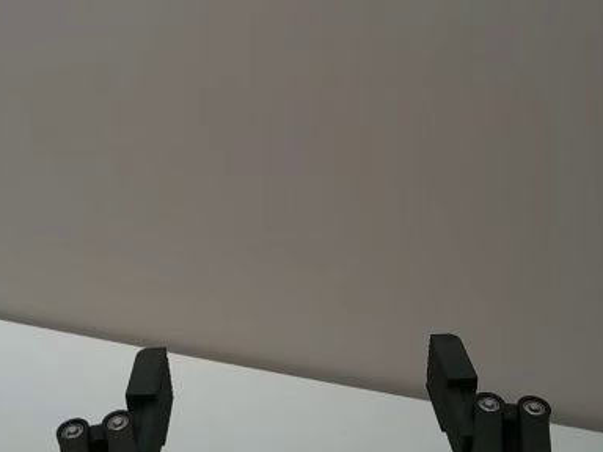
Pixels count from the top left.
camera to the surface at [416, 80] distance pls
Along the camera's viewing axis, the surface at [416, 80] is 36.8 centimetres out.
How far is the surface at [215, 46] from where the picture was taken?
The depth of the surface at [215, 46] is 38.5 centimetres.
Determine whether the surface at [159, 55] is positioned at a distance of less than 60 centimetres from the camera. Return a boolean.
True
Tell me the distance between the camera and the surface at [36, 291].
Measured from the camera, the surface at [36, 291] is 49.0 centimetres away.
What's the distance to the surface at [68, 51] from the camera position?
The distance from the camera to the surface at [68, 51] comes out to 40.8 centimetres.
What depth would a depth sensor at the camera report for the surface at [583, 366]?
The image puts the surface at [583, 366] at a depth of 41.9 centimetres.
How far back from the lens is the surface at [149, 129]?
The range from the camera to the surface at [149, 129] is 41.7 centimetres.
